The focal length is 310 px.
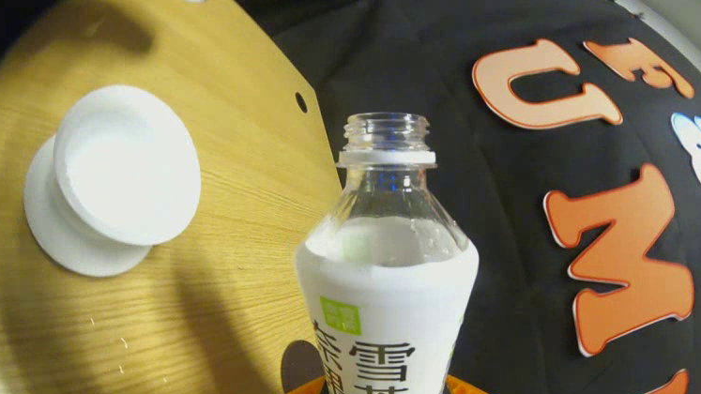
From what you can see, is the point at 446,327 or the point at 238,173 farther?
the point at 238,173

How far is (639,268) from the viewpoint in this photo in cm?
36.5

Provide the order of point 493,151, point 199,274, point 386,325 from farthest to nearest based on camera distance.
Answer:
point 493,151 > point 199,274 > point 386,325

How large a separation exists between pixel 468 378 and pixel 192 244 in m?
0.55

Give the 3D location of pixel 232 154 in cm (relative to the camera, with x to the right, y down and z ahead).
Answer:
(-13.8, -6.1, 33.5)

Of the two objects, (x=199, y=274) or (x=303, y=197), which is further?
(x=303, y=197)

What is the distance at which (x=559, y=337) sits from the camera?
0.40m

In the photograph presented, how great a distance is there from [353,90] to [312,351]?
2.147 feet

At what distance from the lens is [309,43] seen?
2.573ft

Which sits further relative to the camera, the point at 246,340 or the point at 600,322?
the point at 600,322

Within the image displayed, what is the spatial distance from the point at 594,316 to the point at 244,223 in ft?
1.97

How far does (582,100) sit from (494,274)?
0.50 metres

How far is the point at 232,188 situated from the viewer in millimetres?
310

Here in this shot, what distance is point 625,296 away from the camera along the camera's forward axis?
361mm

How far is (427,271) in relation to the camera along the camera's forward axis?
0.07 m

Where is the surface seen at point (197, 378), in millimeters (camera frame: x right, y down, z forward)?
(-111, 132, 151)

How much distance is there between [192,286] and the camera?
7.90 inches

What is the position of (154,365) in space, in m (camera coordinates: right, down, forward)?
(-0.127, 0.107, 0.129)

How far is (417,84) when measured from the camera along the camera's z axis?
65.8 centimetres

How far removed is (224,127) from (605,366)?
78.2cm

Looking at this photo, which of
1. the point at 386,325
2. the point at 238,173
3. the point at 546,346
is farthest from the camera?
the point at 546,346

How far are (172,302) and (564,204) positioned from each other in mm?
608

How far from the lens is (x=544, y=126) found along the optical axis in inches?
20.73
